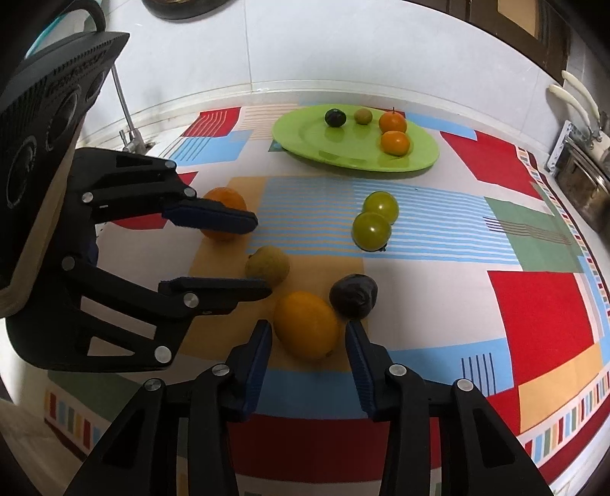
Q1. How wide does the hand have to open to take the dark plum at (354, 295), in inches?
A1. Around 1.0 in

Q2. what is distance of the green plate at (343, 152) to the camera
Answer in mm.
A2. Around 250 mm

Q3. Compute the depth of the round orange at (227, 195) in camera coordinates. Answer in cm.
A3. Around 15.9 cm

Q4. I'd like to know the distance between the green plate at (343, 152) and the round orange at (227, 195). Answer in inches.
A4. Around 6.1 in

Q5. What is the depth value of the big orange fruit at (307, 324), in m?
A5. Around 0.107 m

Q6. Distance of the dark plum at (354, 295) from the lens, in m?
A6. Around 0.124 m

